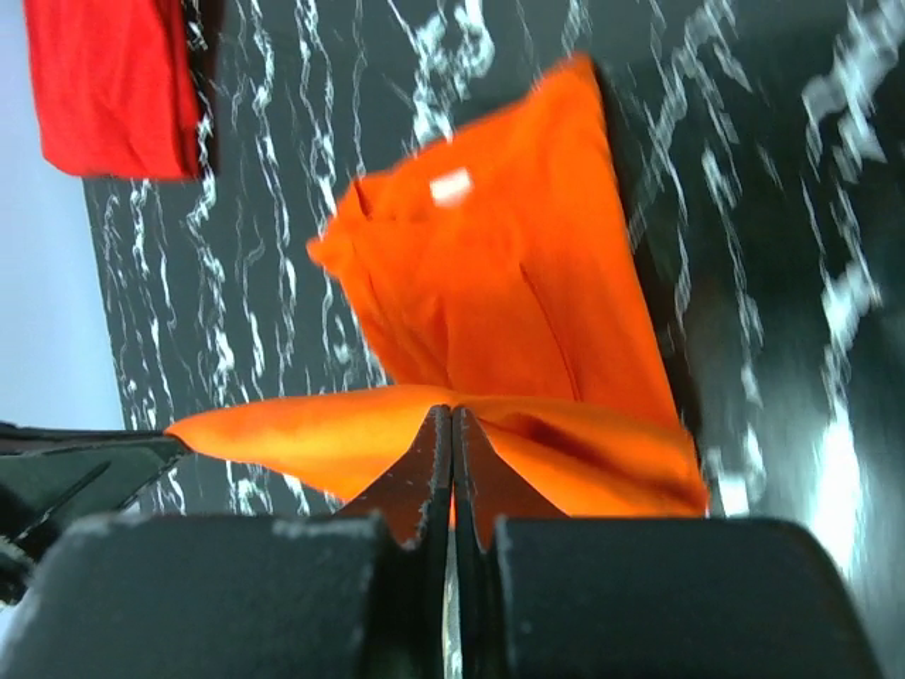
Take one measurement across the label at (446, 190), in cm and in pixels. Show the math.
Real size: about 2.9 cm
Edges: (431, 198), (471, 178)
Size in pixels = sqrt((471 - 431)^2 + (198 - 178)^2) = 45 px
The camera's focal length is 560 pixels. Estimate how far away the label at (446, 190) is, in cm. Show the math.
Distance from the camera = focal length * real size / size in pixels = 560 * 2.9 / 45 = 36.1 cm
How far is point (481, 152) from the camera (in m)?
0.324
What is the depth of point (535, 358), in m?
0.317
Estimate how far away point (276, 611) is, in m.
0.031
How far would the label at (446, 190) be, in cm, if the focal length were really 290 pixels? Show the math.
Distance from the camera = focal length * real size / size in pixels = 290 * 2.9 / 45 = 18.7 cm
